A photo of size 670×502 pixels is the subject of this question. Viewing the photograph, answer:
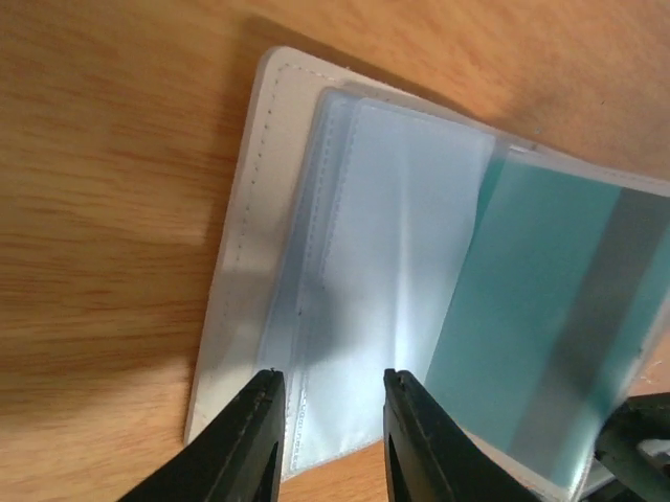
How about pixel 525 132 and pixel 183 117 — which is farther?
pixel 525 132

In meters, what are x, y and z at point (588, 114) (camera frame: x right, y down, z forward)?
(0.098, -0.051, 0.155)

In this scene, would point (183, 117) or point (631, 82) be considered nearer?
point (183, 117)

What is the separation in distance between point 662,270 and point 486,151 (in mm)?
55

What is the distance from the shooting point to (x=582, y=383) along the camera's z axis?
4.39 inches

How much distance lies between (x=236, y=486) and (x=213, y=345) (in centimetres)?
4.4

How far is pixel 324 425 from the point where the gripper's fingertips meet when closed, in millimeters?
35

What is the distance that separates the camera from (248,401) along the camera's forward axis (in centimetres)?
7.7

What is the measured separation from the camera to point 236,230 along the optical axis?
9.3 centimetres

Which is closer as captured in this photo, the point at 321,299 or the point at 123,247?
the point at 123,247

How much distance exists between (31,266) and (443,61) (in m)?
0.107

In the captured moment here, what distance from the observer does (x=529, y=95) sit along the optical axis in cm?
13.3

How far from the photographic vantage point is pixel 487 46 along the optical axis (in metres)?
0.116

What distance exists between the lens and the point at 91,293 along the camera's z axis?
0.083 meters

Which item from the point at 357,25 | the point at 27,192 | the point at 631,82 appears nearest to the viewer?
the point at 27,192

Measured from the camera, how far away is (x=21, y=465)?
8.8 centimetres

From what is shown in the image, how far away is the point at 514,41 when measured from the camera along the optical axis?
121 millimetres

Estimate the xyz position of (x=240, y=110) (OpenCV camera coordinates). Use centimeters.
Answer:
(-1.9, -2.9, 8.6)

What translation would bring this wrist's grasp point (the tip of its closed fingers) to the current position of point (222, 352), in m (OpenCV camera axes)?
(-0.028, -0.007, 0.008)

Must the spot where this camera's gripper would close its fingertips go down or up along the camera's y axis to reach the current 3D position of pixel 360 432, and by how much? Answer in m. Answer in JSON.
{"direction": "down", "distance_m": 0.027}

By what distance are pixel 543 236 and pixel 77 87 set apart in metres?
0.120

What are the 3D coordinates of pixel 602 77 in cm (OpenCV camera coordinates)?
(10.1, -6.3, 15.1)

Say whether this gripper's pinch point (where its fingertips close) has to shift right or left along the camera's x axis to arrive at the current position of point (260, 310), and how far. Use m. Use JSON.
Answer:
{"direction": "left", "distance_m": 0.019}

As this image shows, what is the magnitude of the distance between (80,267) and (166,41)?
4.7cm

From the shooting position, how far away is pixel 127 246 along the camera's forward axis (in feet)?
0.275

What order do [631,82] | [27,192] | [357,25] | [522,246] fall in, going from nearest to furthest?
[27,192] < [357,25] < [522,246] < [631,82]

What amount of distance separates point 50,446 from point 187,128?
7.7 centimetres
